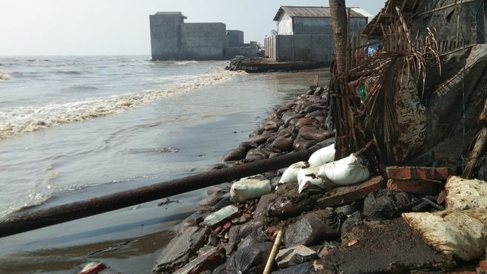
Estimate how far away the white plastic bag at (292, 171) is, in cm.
502.0
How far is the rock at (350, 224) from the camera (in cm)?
375.2
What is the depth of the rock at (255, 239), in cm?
400.4
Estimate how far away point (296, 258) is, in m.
3.424
